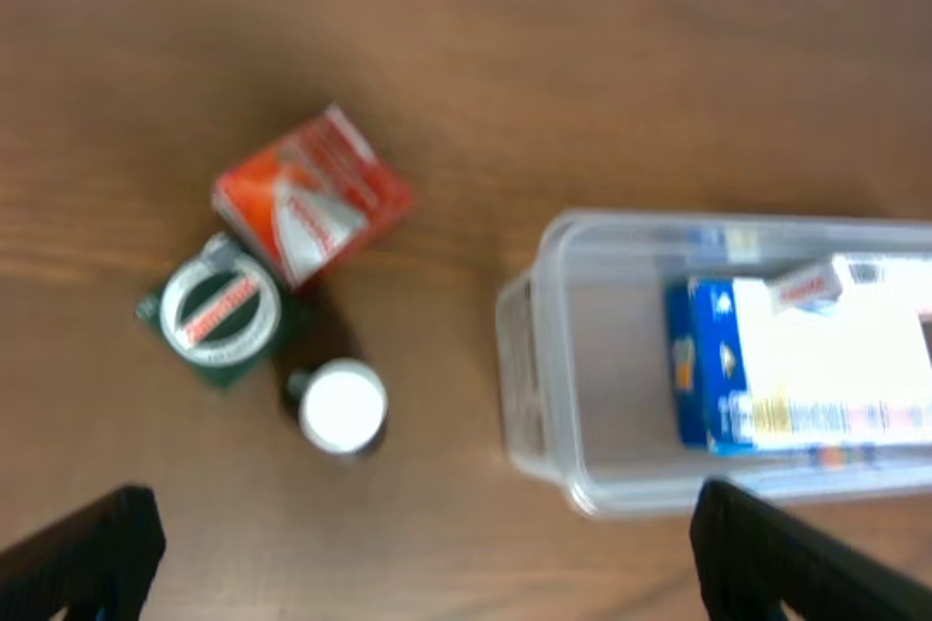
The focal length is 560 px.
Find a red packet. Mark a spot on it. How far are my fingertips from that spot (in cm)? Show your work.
Where the fingertips would meet: at (407, 510), depth ~ 9.5 cm
Red packet: at (311, 197), depth ~ 29.8 cm
Forward = object depth - fingertip depth = 29.8 - 9.5 = 20.3 cm
Right of the fingertips ~ -5.3 cm
Down from the fingertips ~ -9.4 cm
Total distance = sqrt(forward**2 + right**2 + down**2) = sqrt(20.3**2 + (-5.3)**2 + (-9.4)**2) = 23.0 cm
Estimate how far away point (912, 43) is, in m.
0.47
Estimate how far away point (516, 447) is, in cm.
31.6
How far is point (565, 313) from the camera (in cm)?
24.4
